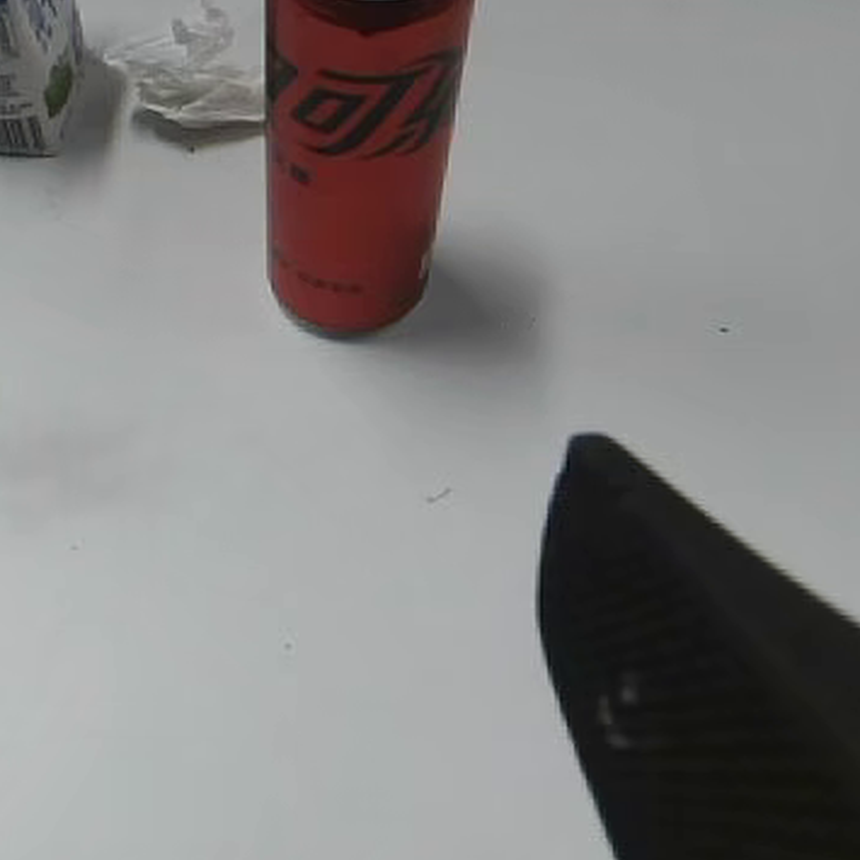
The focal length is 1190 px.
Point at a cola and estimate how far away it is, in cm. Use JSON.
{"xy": [362, 107], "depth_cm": 31.8}
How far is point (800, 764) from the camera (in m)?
0.073
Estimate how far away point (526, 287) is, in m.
0.414
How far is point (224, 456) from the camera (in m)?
0.373
